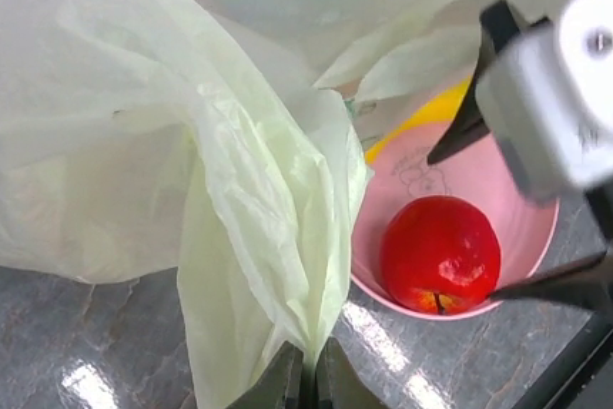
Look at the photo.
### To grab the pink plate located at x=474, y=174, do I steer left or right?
right

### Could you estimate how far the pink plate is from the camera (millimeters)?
424 mm

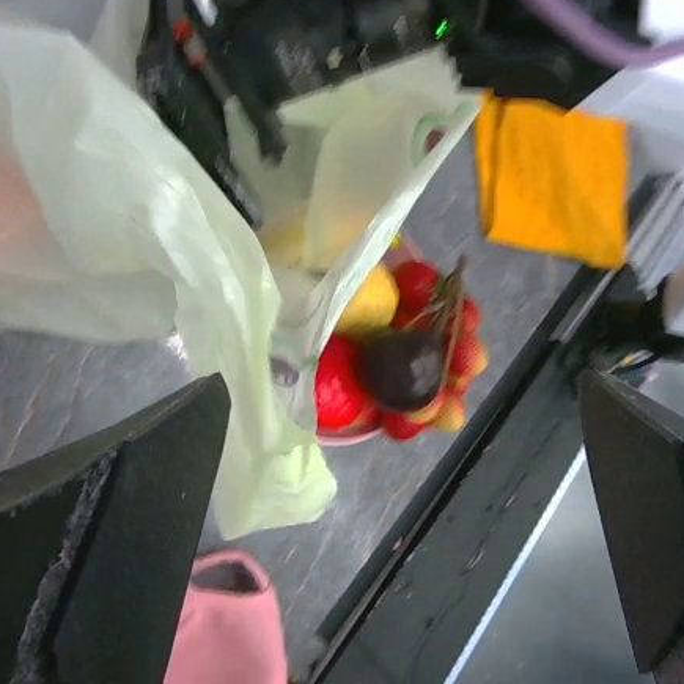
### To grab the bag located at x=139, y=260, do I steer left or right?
left

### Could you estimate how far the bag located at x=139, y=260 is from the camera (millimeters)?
182 mm

